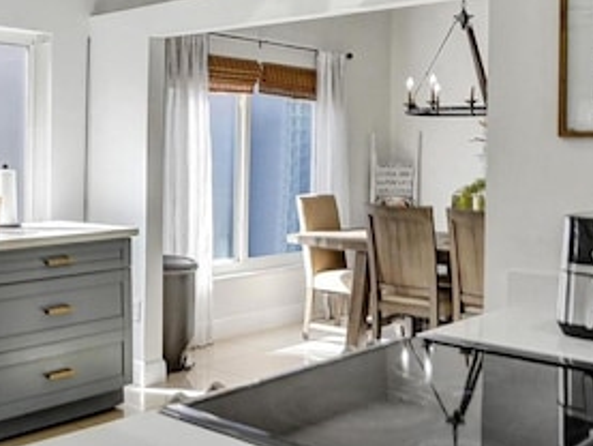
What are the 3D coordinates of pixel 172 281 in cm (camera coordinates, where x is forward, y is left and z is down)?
(453, 69, 32)

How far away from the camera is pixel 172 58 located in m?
4.86

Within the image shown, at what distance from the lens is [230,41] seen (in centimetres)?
528

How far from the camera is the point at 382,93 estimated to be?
656 cm

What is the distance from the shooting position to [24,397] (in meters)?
3.54

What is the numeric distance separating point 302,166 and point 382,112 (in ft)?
2.99

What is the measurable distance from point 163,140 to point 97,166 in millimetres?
437

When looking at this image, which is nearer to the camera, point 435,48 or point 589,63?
point 589,63

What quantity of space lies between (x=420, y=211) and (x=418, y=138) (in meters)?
2.31

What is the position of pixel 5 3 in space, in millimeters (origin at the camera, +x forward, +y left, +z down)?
(3943, 1455, -1094)

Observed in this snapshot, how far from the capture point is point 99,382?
3866 mm

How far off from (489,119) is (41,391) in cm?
234

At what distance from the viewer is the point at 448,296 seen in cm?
443

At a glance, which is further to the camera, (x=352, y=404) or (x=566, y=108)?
(x=566, y=108)

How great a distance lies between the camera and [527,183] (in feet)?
7.41

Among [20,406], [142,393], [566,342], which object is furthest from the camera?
[142,393]

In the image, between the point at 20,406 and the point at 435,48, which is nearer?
the point at 20,406

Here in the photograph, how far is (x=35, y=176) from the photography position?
4.28 metres

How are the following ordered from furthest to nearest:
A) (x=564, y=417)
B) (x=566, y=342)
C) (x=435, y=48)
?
(x=435, y=48)
(x=566, y=342)
(x=564, y=417)

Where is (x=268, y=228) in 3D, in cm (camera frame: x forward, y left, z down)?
(596, 21, 3)

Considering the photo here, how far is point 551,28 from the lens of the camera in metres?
2.19

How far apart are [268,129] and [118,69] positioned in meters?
1.79

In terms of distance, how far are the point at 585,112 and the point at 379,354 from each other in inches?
35.1
